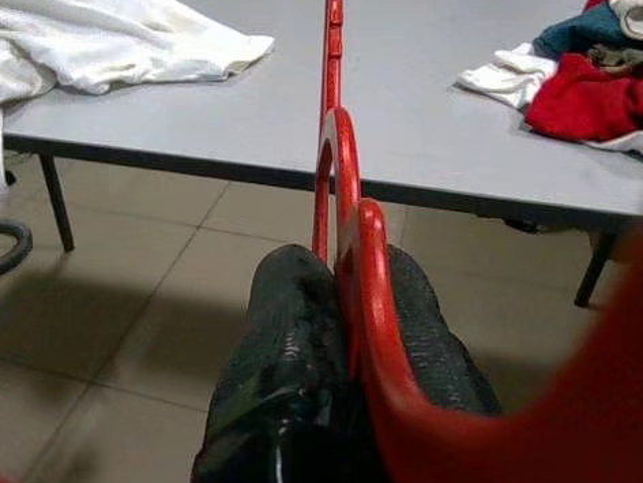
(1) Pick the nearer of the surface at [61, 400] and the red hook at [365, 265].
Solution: The red hook at [365, 265] sits closer.
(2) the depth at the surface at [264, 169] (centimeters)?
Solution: Roughly 37.3 cm from the viewpoint.
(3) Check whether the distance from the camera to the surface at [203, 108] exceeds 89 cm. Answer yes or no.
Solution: no
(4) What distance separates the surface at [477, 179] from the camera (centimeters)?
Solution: It's 37.4 cm away.
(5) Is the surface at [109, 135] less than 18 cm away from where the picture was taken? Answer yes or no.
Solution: no
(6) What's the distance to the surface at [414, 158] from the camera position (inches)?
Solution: Approximately 15.4 in.
